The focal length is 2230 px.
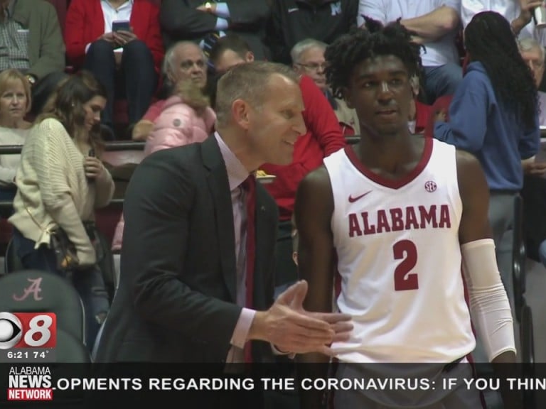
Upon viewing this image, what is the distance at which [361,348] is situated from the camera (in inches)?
257

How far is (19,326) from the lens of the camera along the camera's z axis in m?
11.3

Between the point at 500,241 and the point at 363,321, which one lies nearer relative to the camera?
the point at 363,321

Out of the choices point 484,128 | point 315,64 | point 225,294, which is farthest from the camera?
point 315,64

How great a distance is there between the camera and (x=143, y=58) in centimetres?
1544

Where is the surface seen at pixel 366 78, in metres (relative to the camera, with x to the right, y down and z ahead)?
(0.29, -0.40, 7.03)

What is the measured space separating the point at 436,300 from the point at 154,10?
1023cm

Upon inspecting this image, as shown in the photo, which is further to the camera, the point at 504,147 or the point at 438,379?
the point at 504,147

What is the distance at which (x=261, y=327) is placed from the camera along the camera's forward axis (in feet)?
19.7

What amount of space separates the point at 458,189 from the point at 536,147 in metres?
4.67

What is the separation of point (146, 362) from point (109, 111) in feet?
30.4

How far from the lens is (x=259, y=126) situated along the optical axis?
21.4 feet

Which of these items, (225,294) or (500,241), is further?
(500,241)

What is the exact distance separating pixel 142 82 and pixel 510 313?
29.0 feet

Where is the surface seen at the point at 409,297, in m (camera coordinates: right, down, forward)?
(0.40, 0.27, 6.48)

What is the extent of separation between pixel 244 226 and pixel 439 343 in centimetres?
68

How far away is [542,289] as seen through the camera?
13.2 meters

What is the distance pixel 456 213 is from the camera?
6626 millimetres

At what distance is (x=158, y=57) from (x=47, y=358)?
18.3 feet

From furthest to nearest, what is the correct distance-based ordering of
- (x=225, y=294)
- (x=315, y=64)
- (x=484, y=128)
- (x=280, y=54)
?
(x=280, y=54), (x=315, y=64), (x=484, y=128), (x=225, y=294)

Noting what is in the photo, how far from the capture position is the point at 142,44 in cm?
1551

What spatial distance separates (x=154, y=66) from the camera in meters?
15.7

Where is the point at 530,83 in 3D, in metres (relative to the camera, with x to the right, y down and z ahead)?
(1.26, -0.59, 10.89)
